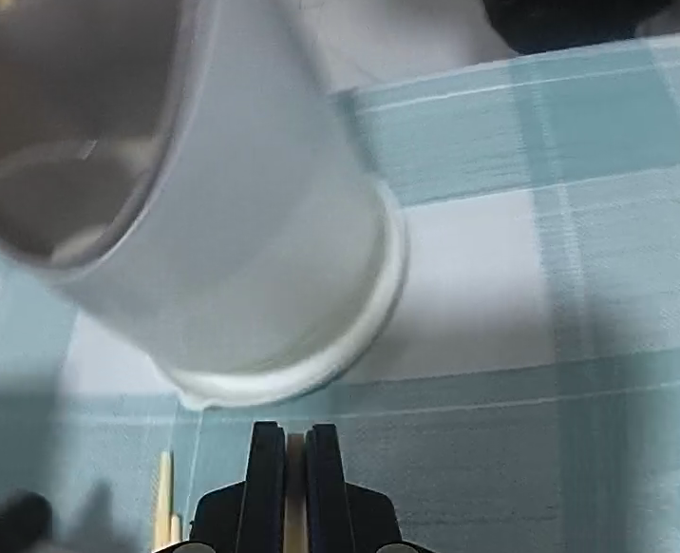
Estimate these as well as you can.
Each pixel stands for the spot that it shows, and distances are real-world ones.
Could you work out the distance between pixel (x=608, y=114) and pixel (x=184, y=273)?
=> About 18.6 centimeters.
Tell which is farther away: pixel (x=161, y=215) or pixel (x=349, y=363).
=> Pixel (x=349, y=363) is farther.
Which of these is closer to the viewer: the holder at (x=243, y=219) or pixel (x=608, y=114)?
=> The holder at (x=243, y=219) is in front.
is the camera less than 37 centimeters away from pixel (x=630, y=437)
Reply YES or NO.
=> YES.
